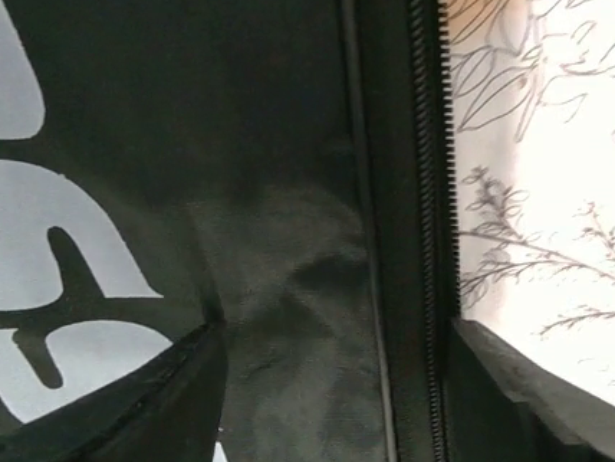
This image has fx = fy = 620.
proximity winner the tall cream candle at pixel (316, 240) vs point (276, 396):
not in view
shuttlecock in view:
no
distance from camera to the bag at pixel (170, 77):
4.7 inches
